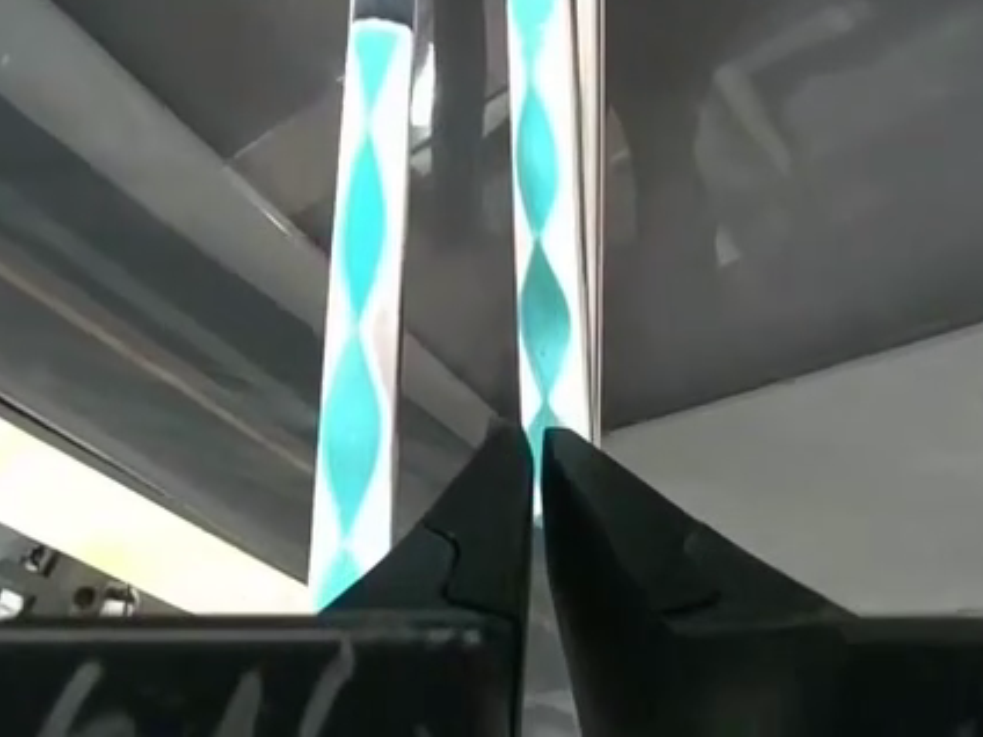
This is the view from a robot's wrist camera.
1. After rotating this photo by 360 degrees, is the patterned handle at pixel [360, 353] to the right or left of the pale teal-patterned handle at pixel [532, 5]?
A) left
B) right
A
2. To shift a zoomed-in viewing window from the patterned handle at pixel [360, 353] over to the pale teal-patterned handle at pixel [532, 5], would the window move left or right?
A) left
B) right
B
